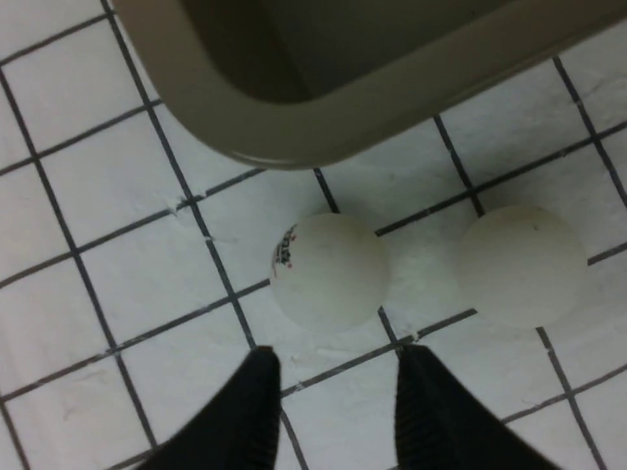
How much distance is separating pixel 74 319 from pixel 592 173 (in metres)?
0.196

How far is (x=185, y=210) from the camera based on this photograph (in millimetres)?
221

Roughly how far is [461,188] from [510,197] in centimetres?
1.8

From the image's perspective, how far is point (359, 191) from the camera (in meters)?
0.212

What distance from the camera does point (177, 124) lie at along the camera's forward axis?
0.729 ft

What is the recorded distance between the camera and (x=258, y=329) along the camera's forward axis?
21.6 cm

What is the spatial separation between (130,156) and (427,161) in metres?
0.110

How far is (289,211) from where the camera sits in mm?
216

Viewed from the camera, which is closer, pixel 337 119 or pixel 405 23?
pixel 337 119

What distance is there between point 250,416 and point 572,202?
0.163 m

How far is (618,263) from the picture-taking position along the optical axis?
207mm

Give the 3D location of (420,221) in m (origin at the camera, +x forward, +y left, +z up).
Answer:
(0.211, -0.039, 0.005)

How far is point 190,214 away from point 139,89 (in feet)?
0.165

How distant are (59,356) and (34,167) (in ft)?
0.236

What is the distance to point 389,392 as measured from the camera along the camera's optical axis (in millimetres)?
209

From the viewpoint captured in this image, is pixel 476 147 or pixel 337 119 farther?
pixel 476 147

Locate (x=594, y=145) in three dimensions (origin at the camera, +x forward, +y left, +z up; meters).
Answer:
(0.210, -0.100, 0.032)

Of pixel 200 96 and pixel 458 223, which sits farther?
pixel 458 223

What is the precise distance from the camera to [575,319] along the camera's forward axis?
0.206 m

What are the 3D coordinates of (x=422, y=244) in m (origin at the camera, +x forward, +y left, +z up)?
(0.210, -0.039, -0.003)

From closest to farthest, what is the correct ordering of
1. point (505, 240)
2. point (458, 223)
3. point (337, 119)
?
point (337, 119)
point (505, 240)
point (458, 223)

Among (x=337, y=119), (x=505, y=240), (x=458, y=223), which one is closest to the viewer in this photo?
(x=337, y=119)

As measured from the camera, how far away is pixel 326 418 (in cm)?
21.1
